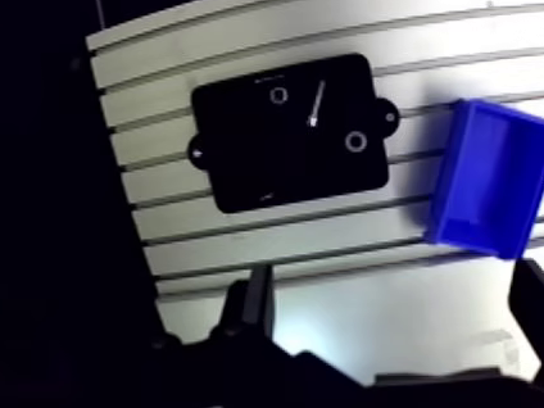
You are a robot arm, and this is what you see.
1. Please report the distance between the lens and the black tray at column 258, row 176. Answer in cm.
About 55.3 centimetres
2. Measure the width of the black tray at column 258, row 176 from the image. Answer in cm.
About 15.2 centimetres
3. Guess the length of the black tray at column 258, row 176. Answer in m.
About 0.242 metres
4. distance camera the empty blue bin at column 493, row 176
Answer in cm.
About 53.8 centimetres
